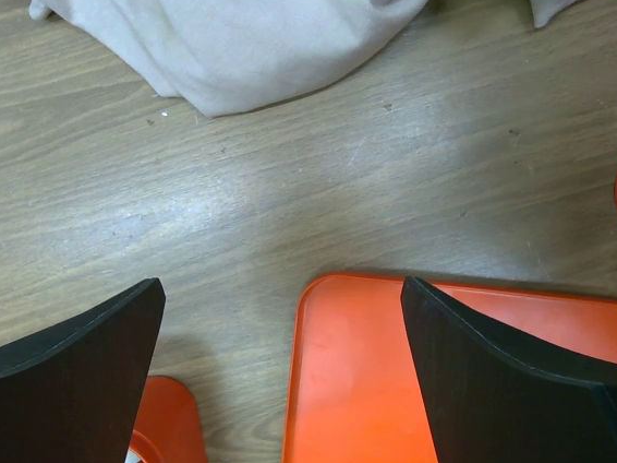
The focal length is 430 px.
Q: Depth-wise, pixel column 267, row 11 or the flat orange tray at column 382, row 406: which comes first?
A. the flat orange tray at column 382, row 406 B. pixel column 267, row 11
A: B.
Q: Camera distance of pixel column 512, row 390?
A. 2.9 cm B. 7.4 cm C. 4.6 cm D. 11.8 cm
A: B.
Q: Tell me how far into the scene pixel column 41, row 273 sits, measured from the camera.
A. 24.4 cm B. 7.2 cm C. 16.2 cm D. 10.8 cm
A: A.
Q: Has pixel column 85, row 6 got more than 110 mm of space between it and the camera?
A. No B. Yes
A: B.
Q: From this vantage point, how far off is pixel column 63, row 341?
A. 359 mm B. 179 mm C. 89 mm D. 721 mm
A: C.
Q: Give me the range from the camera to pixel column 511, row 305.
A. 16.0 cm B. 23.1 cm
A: B.
